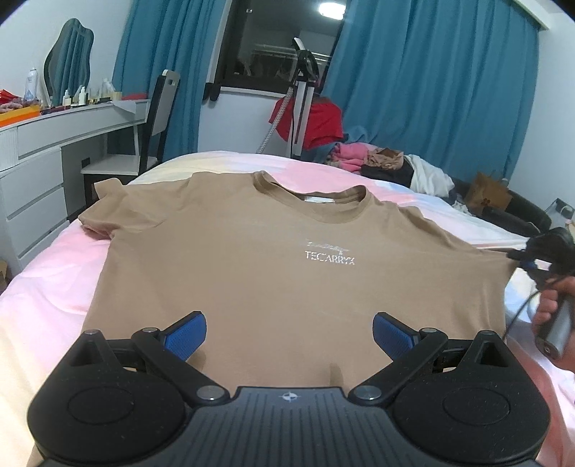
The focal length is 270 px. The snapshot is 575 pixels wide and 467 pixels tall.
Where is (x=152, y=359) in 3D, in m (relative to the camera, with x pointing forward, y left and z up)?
(0.074, 0.045, -0.035)

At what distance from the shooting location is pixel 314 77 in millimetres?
1040

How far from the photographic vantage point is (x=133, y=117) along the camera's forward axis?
1.206 m

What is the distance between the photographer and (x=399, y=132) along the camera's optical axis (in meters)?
1.541

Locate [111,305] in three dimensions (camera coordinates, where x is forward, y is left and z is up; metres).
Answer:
(0.184, 0.150, -0.044)

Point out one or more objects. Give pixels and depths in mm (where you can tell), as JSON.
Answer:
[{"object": "red cloth", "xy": [312, 119], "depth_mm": 1253}, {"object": "pastel bedsheet", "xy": [43, 287]}, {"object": "tan T-shirt", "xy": [259, 259], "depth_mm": 287}, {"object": "white dresser", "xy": [43, 158]}]

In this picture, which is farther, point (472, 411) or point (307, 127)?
point (307, 127)

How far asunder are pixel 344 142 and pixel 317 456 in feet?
5.372

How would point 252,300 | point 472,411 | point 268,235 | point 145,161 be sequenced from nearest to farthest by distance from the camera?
point 472,411
point 252,300
point 268,235
point 145,161

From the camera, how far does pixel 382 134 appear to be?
5.094 feet

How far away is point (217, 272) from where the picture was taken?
0.255 m

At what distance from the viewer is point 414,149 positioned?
1588mm

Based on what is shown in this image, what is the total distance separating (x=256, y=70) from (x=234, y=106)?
32.9 centimetres

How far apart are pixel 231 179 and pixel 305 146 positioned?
39.94 inches

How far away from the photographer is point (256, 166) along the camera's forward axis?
553 millimetres

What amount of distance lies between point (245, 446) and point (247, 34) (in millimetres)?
2080

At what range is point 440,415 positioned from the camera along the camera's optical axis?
0.047 m

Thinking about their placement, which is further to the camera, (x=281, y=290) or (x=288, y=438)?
(x=281, y=290)
